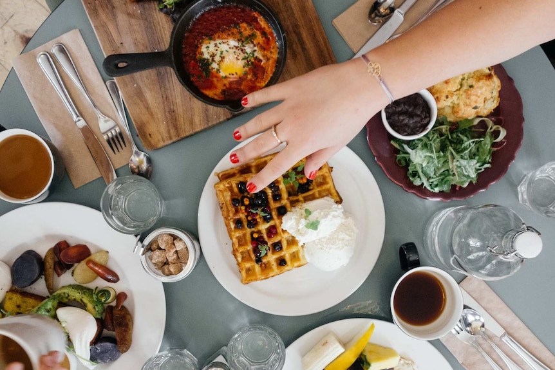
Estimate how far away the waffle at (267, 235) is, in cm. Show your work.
Edges: (226, 229), (339, 194)
Real span across the line of sight: about 17.2 cm
Apparent span = sqrt((339 - 226)^2 + (229 - 194)^2) = 118 px
Focal length: about 550 px
Distance = focal length * real span / apparent span = 550 * 17.2 / 118 = 80.2 cm
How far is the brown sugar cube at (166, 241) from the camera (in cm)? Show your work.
Edges: (156, 240), (173, 240)
Real span across the line of sight: about 2.4 cm
Apparent span = 173 - 156 = 17 px
Distance = focal length * real span / apparent span = 550 * 2.4 / 17 = 77.6 cm
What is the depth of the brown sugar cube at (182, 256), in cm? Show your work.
Edges: (181, 248), (185, 264)
Real span across the line of sight: about 2.3 cm
Apparent span = sqrt((185 - 181)^2 + (264 - 248)^2) = 16 px
Distance = focal length * real span / apparent span = 550 * 2.3 / 16 = 79.1 cm
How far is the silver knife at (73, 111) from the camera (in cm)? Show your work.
Edges: (40, 53), (113, 181)
Real span across the line of sight: about 21.7 cm
Apparent span = sqrt((113 - 40)^2 + (181 - 53)^2) = 147 px
Distance = focal length * real span / apparent span = 550 * 21.7 / 147 = 81.2 cm
